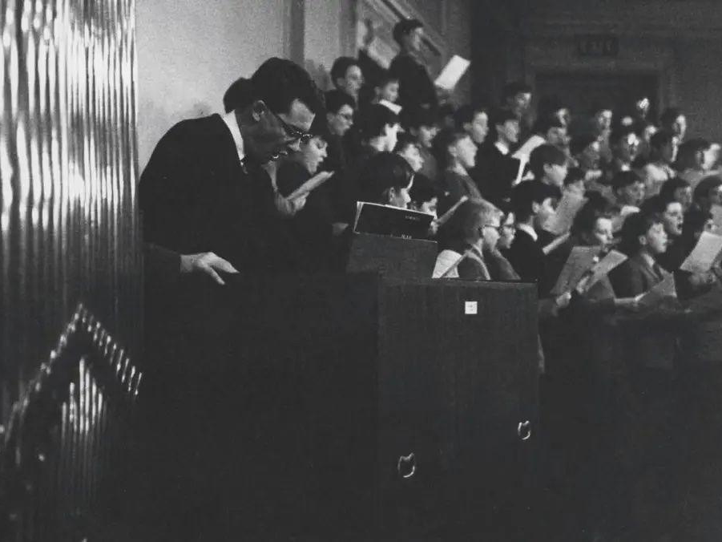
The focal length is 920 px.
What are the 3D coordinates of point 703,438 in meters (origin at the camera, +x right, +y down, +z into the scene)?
(1.72, 0.84, 4.64)

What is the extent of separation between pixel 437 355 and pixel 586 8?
9319 millimetres

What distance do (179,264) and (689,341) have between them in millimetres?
3207

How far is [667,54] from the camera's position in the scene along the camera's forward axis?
10.7m

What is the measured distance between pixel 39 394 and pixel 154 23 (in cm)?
191

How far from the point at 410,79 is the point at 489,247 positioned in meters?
1.58

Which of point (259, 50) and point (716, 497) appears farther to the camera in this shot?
point (259, 50)

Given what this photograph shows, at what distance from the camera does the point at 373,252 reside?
224cm

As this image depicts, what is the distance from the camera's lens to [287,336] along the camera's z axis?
80.6 inches

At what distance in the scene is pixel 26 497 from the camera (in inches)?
66.9

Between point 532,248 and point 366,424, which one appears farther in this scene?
point 532,248

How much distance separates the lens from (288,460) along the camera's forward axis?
6.58 ft

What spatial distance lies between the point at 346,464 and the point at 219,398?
364mm

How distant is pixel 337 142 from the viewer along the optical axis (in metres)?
4.08

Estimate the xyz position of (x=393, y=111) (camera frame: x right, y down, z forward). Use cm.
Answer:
(16, -77, 448)

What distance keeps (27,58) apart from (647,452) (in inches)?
138

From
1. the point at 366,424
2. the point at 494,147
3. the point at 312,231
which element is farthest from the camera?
the point at 494,147

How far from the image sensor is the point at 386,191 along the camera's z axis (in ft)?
11.9

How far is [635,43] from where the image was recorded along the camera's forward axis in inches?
420

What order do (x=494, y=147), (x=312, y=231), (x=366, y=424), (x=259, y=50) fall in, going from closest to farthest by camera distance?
(x=366, y=424)
(x=312, y=231)
(x=259, y=50)
(x=494, y=147)

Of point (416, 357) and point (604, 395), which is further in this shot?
point (604, 395)

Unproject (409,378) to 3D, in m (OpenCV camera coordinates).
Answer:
(0.11, 0.24, 2.05)

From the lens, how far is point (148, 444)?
7.23ft
